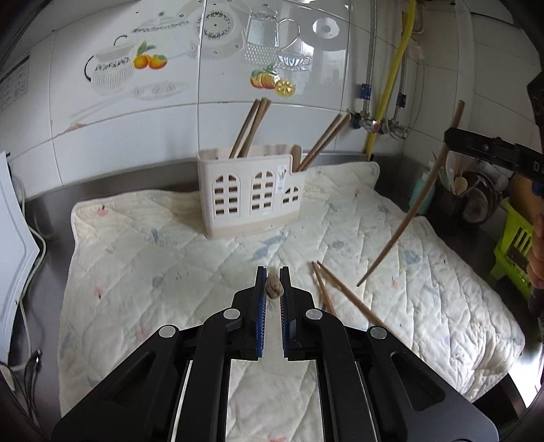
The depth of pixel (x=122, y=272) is 0.260 m.
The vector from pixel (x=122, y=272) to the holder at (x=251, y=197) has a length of 0.249 m.
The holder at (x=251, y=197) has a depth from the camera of 0.342 m.
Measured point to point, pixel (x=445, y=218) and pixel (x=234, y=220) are 0.559 m apart.
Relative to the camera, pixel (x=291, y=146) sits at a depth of 0.396 m.
